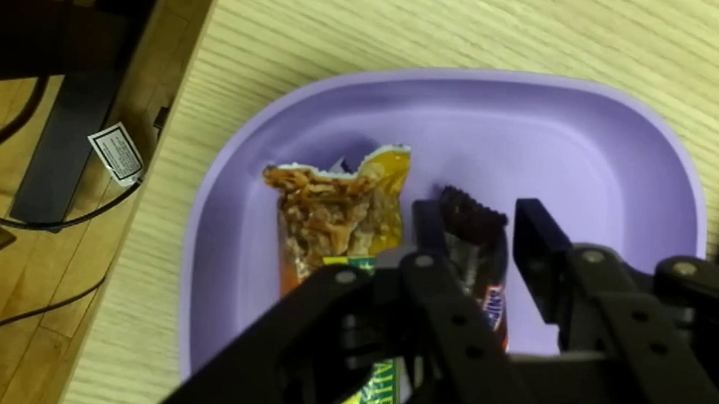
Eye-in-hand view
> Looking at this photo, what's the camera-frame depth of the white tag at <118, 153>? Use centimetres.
83.2 centimetres
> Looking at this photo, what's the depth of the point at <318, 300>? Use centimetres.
11.3 centimetres
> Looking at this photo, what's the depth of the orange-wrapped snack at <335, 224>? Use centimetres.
17.5 centimetres
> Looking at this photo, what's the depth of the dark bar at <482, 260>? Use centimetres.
18.1 centimetres
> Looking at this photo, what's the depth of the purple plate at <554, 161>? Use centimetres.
20.8 centimetres
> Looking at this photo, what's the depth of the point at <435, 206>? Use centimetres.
16.1 centimetres
